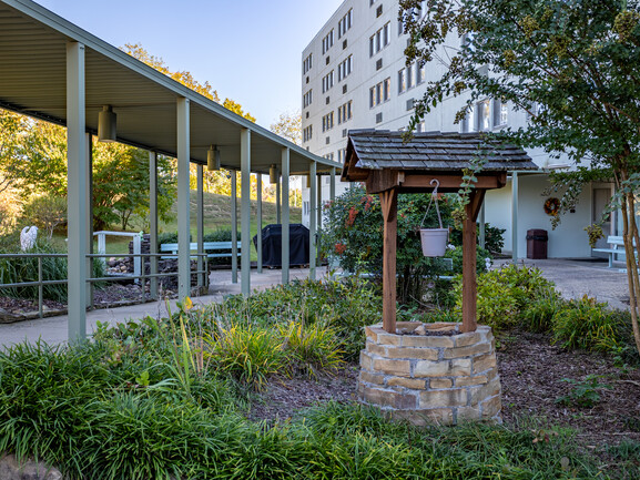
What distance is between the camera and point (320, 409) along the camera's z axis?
4189mm

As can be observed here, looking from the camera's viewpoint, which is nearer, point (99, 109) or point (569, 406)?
point (569, 406)

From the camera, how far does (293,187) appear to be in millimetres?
56639

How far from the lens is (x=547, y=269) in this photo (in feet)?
49.8

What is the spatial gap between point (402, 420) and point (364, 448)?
769mm

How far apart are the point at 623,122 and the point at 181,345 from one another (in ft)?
12.6

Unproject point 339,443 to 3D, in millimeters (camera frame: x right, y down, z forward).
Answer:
(123, 1251, 3600)

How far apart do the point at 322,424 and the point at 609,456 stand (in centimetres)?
187

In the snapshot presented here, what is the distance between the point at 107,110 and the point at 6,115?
30.8ft

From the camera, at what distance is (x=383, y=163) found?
453 centimetres

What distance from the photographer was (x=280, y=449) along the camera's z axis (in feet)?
11.2

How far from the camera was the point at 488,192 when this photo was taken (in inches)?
856

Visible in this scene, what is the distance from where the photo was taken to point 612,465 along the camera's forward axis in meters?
3.58

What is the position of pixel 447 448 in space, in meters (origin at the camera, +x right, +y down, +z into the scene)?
(0.82, 1.34, 3.77)

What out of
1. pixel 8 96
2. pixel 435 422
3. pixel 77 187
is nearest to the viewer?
pixel 435 422

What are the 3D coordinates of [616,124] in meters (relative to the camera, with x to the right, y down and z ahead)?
(2.13, -0.83, 4.18)

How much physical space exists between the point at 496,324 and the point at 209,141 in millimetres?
6056

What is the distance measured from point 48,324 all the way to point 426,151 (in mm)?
5204

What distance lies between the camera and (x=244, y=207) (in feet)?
34.0

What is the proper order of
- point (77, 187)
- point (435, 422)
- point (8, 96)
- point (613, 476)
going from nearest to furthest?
point (613, 476) → point (435, 422) → point (77, 187) → point (8, 96)

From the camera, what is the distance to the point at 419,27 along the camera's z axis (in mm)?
4300

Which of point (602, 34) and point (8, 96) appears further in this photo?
point (8, 96)

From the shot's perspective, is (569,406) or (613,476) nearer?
(613,476)
